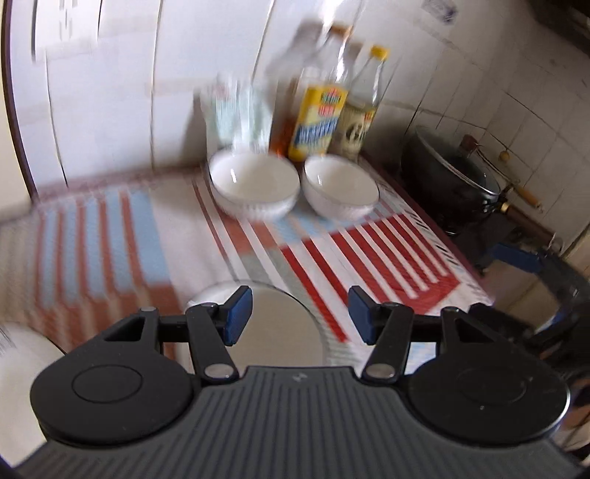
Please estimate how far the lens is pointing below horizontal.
Approx. 46 deg.
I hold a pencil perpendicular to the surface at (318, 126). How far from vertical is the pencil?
Approx. 87 deg.
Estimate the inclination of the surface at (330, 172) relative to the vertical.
Approx. 44 deg.
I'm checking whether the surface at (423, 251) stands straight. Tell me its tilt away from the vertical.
Approx. 90 deg.
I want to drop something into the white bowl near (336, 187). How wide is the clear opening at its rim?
Approx. 108 millimeters.
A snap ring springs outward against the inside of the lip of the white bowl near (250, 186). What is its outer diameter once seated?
Approx. 107 millimeters.
